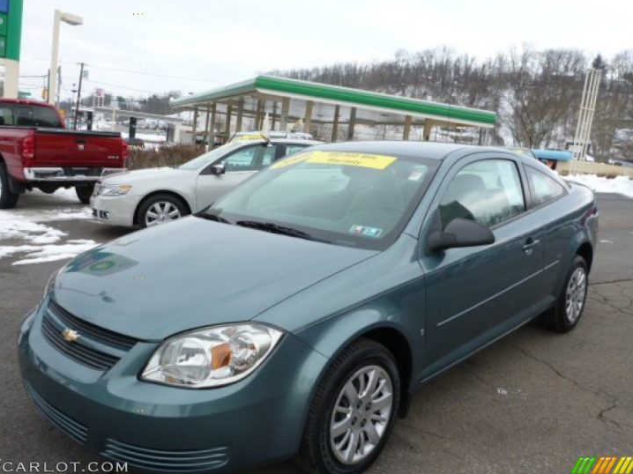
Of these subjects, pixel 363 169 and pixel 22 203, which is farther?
pixel 22 203

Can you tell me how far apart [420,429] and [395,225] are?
1.15m

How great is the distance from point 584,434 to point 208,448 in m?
2.23

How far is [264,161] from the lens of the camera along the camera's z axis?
28.1ft

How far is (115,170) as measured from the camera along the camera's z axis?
32.6 feet

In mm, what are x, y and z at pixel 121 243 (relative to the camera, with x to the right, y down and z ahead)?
(-1119, 38, 3235)

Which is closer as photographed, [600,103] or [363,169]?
[363,169]

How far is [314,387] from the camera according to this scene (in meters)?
2.34

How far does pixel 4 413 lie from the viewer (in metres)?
3.03

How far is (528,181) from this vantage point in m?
4.32

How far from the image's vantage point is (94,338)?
2.39m

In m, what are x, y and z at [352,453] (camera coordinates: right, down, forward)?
(0.16, 1.00, 2.62)

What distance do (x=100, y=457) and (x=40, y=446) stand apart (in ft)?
1.33

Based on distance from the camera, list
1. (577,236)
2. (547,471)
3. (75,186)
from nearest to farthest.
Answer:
(547,471)
(577,236)
(75,186)

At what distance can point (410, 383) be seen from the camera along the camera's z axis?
116 inches

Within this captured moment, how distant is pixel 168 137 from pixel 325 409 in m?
61.8

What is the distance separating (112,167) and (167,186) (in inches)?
104

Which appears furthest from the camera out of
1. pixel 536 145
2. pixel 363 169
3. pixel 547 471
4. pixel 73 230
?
pixel 536 145

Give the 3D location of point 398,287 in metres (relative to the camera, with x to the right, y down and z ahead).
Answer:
(0.40, 0.25, 2.78)

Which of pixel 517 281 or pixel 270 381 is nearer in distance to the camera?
pixel 270 381

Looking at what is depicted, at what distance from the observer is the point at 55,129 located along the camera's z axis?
9148 millimetres

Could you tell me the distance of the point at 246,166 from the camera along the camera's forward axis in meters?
8.45

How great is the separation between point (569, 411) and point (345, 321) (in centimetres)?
189
